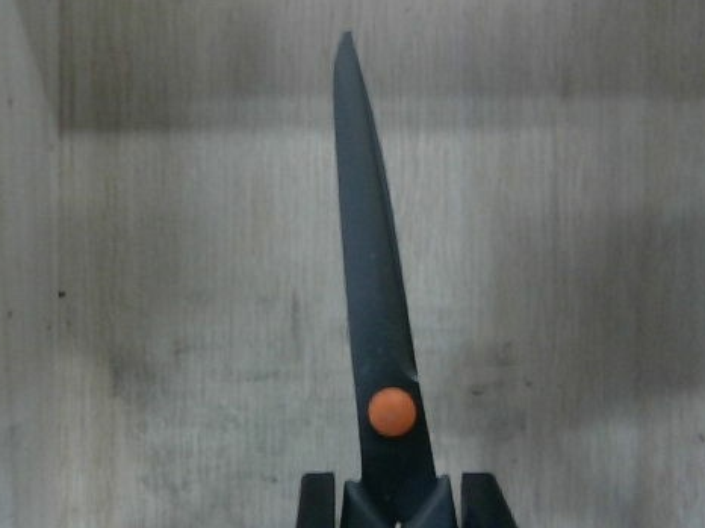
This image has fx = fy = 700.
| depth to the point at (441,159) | 7.6 inches |
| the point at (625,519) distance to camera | 7.6 inches |
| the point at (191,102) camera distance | 7.6 inches |
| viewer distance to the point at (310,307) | 7.6 inches |
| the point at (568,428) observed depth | 7.6 inches |
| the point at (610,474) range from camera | 7.6 inches |
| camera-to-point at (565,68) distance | 7.7 inches |
